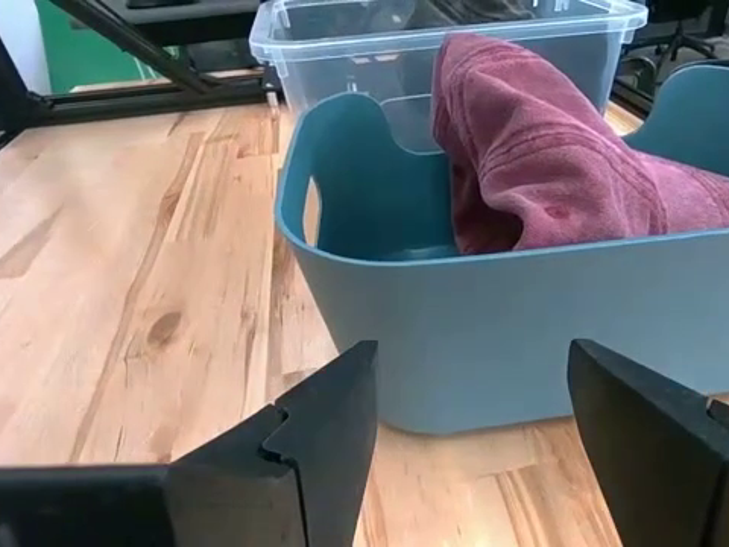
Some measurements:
Projected onto the approach axis, the distance from the fingertips to the teal bin seen at x=549, y=335 comes to 72 mm.
Measured left/right from the fingertips, the teal bin seen at x=549, y=335 sits 32 mm to the right.
